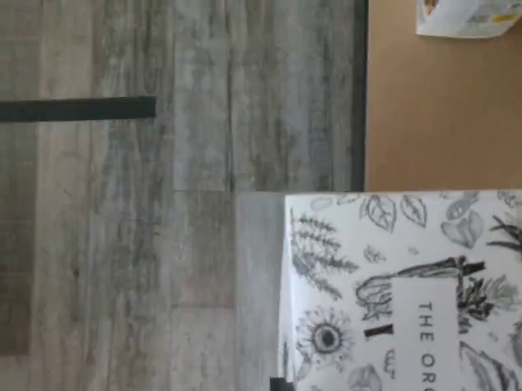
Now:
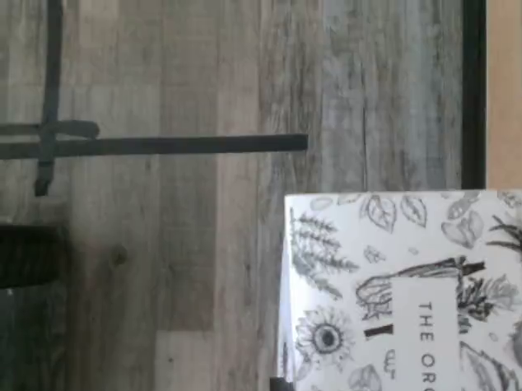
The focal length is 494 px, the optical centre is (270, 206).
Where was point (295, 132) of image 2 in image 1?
[139, 95]
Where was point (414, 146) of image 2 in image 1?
[293, 114]
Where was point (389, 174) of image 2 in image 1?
[261, 151]
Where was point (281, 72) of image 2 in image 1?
[123, 15]
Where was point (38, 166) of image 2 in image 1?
out of view
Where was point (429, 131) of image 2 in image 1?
[313, 93]
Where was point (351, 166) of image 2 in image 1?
[212, 139]
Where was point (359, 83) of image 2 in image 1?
[223, 30]
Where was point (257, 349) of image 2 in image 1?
[86, 379]
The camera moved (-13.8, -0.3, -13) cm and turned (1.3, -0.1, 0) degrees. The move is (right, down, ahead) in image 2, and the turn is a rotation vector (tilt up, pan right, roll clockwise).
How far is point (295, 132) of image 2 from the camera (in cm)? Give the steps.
Same point in image 1: (139, 95)
Lens distortion: small
Without the rotation = (139, 95) rotated by (-1.3, 0.1, 0) degrees = (141, 107)
Disparity in x = 141 − 295 = -154 px
Pixels from centre = 141 − 270 = -129 px
Depth = (focal length × move right − pixels from centre × move ahead) ÷ disparity = (494 × (-13.8) − (-129) × (-13)) ÷ (-154) = (-6817.2 − 1677) ÷ (-154) = -8494.2 ÷ (-154) = 55.2 cm
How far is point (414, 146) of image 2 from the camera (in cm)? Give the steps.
Same point in image 1: (293, 114)
Lens distortion: small
Without the rotation = (293, 114) rotated by (-1.3, 0.1, 0) degrees = (294, 126)
Disparity in x = 294 − 414 = -120 px
Pixels from centre = 294 − 270 = 24 px
Depth = (focal length × move right − pixels from centre × move ahead) ÷ disparity = (494 × (-13.8) − 24 × (-13)) ÷ (-120) = (-6817.2 − (-312)) ÷ (-120) = -6505.2 ÷ (-120) = 54.2 cm
